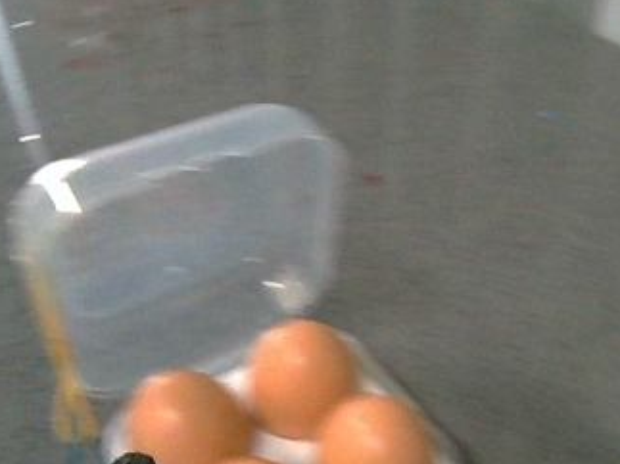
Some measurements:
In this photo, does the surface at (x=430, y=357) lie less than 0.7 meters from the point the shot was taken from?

yes

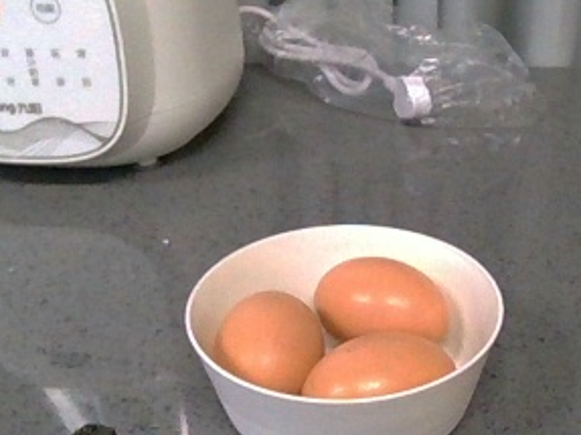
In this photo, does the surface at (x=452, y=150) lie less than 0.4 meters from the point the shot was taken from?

no

